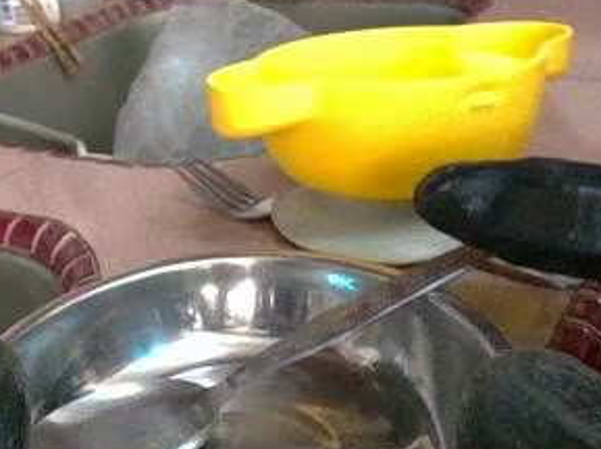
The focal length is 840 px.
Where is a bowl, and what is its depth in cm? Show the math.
Pixel: (360, 111)
Opposite edges: (212, 122), (540, 106)
Size in the image = sqrt((540 - 212)^2 + (122 - 106)^2) = 328 px
Real size ≈ 11.6 cm
Depth = focal length * real size / size in the image = 840 * 11.6 / 328 = 29.7 cm
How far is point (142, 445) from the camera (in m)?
0.24
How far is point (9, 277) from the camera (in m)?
0.40
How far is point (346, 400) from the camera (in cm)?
24.9
